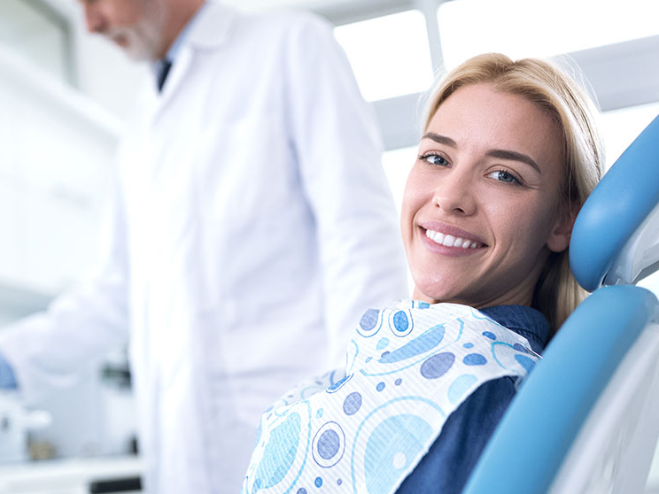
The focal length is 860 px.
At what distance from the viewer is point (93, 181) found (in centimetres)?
361

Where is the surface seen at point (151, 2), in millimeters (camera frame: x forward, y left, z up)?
(1590, 333, 459)

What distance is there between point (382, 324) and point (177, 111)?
1.01 metres

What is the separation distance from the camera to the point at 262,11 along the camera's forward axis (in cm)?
401

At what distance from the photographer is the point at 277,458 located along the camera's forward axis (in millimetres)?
691

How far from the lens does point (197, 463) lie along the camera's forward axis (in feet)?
4.60

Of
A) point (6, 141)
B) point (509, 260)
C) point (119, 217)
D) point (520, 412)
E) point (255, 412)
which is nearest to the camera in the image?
point (520, 412)

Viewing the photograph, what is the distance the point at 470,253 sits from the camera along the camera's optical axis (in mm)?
775

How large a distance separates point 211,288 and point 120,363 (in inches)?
91.7

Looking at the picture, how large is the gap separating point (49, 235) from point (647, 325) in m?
2.90

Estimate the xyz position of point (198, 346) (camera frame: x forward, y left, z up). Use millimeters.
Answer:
(1434, 220, -168)

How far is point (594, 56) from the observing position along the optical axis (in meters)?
3.85

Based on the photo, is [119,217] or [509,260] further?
[119,217]

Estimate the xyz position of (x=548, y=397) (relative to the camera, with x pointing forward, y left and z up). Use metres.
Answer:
(0.50, -0.12, -0.09)

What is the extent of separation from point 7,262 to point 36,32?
1.44 meters

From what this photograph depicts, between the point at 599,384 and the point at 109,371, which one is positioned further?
the point at 109,371

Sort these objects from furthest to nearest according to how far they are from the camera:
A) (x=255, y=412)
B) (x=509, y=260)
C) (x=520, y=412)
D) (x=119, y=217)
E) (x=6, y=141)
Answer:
(x=6, y=141) > (x=119, y=217) > (x=255, y=412) > (x=509, y=260) > (x=520, y=412)

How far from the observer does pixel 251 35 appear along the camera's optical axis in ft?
5.18

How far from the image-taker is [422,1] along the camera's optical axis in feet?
13.3

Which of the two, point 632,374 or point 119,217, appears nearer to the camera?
point 632,374

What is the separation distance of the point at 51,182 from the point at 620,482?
2947mm

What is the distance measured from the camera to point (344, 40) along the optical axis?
4.18m

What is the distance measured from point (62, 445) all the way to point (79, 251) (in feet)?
2.56
